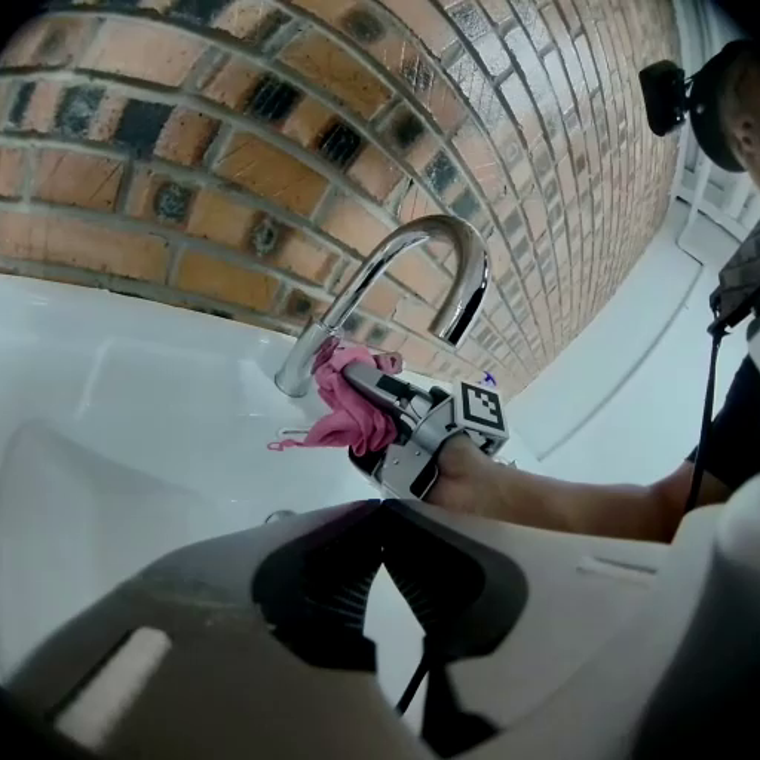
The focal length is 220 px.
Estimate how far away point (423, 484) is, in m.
0.193
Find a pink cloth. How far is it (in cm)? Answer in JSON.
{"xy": [356, 423], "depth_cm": 23.2}
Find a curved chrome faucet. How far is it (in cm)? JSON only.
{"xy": [459, 312], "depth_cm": 12.4}
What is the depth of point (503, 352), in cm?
67.9
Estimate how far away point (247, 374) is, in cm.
25.9
